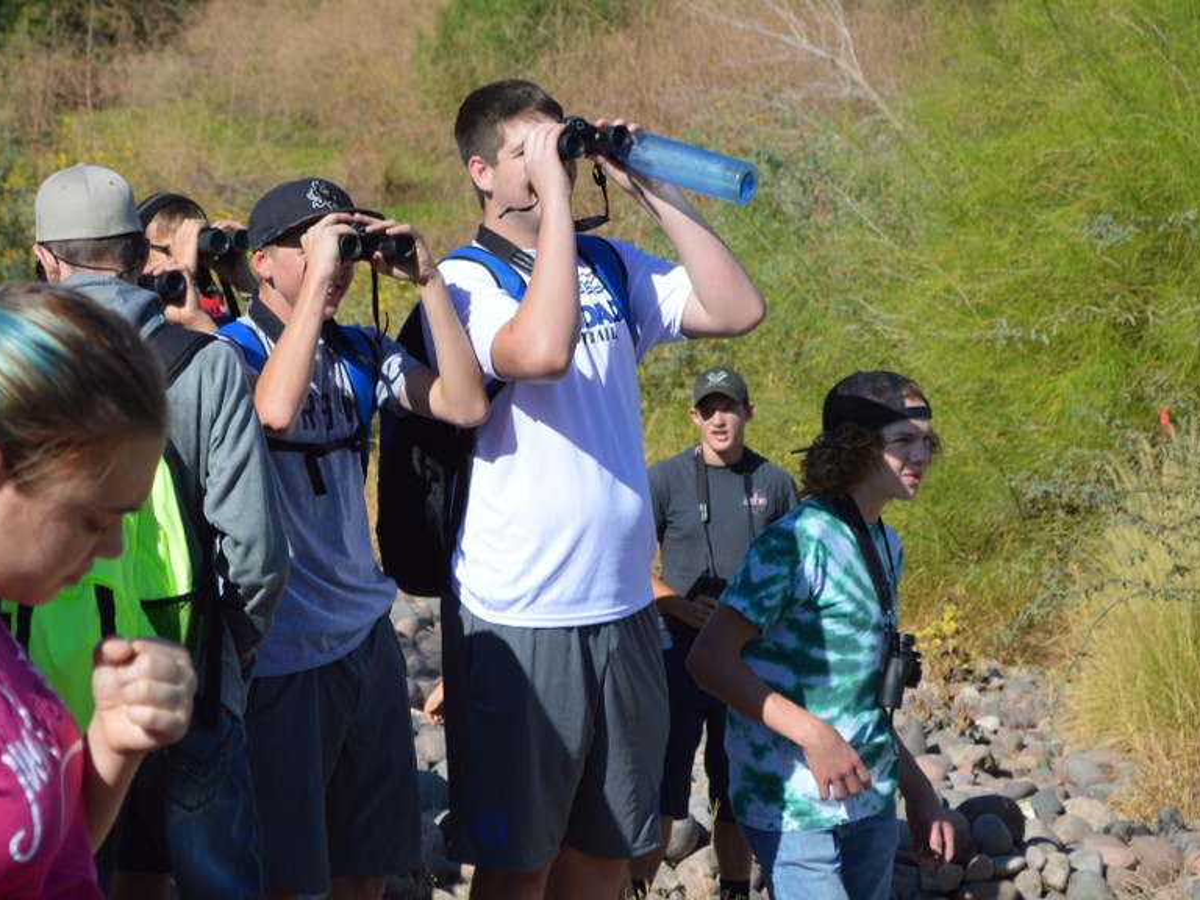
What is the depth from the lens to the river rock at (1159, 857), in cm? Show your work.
Opposite edges: (1136, 860), (1183, 860)
True size parallel to the image plane: about 14.5 cm
Size in the image = 1183 - 1136 = 47 px
Focal length: about 1750 px
Depth = focal length * true size / size in the image = 1750 * 14.5 / 47 = 539.9 cm
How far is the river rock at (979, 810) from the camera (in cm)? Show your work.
Opposite edges: (955, 811), (1022, 811)
True size parallel to the image plane: about 21.0 cm
Size in the image = 1022 - 955 = 67 px
Depth = focal length * true size / size in the image = 1750 * 21.0 / 67 = 548.5 cm
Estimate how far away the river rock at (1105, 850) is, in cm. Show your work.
Opposite edges: (1085, 836), (1134, 867)
True size parallel to the image plane: about 18.3 cm
Size in the image = sqrt((1134 - 1085)^2 + (867 - 836)^2) = 58 px
Depth = focal length * true size / size in the image = 1750 * 18.3 / 58 = 552.2 cm
